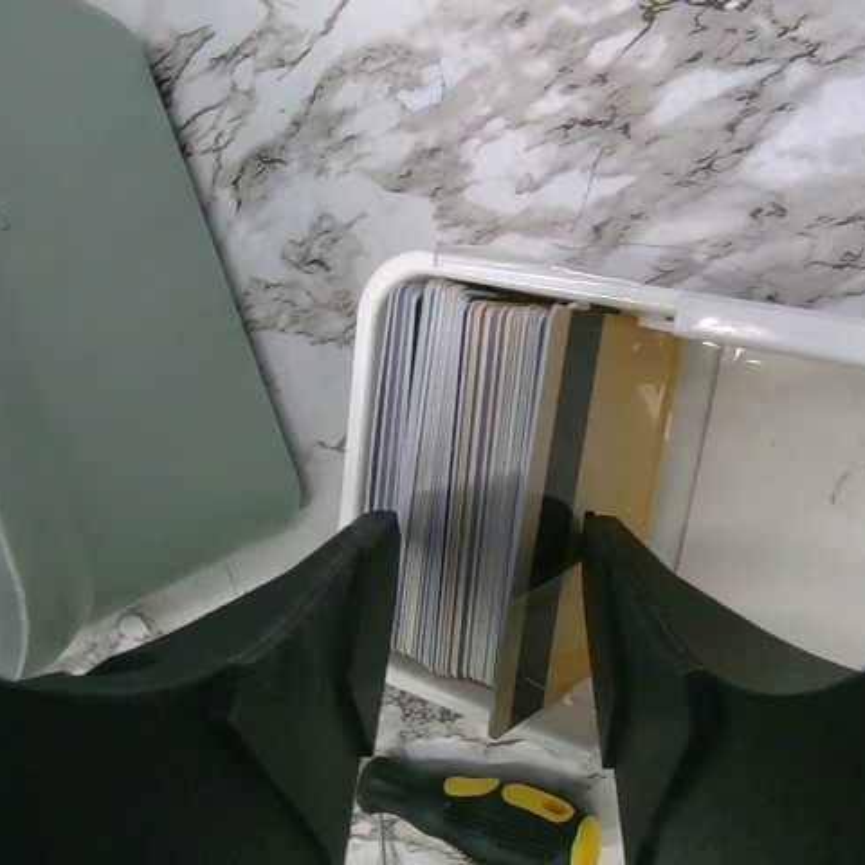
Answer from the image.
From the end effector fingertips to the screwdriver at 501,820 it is 4.3 in.
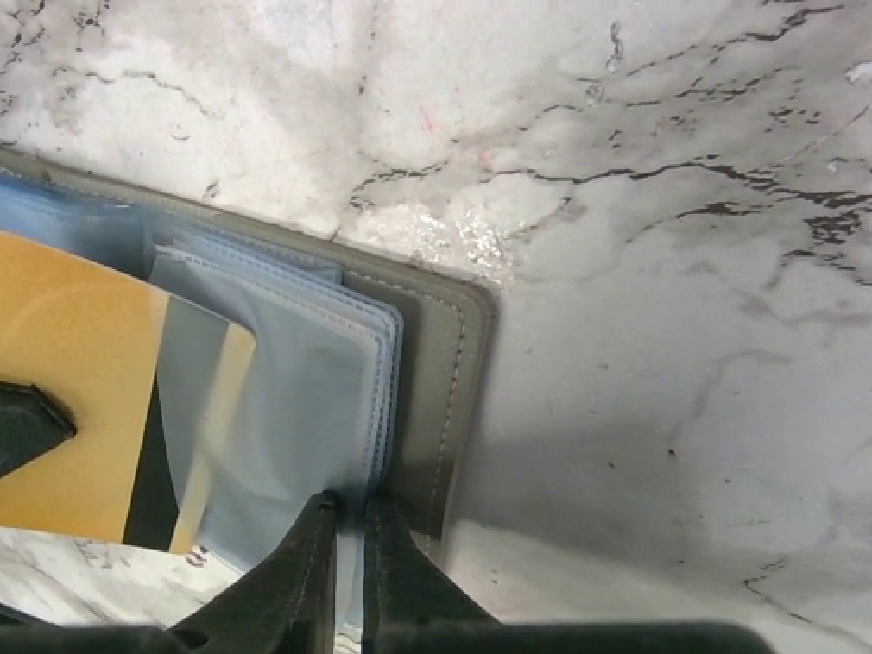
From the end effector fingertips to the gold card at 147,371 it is 2.2 in.
